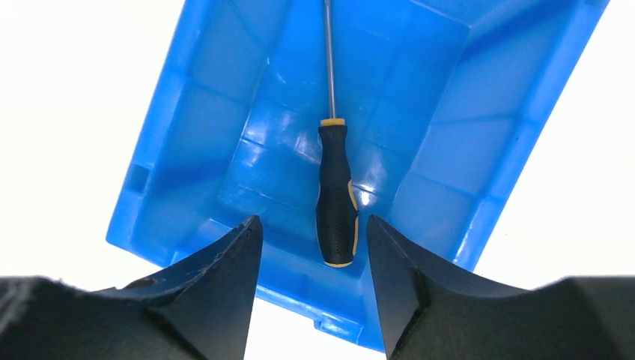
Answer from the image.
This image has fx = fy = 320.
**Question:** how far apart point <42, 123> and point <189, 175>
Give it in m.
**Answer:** approx. 0.160 metres

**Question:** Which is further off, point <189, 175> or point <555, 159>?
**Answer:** point <555, 159>

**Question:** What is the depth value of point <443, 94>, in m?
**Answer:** approx. 0.230 metres

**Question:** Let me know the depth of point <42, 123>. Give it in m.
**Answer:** approx. 0.239 metres

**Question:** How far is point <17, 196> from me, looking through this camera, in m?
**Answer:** approx. 0.247 metres

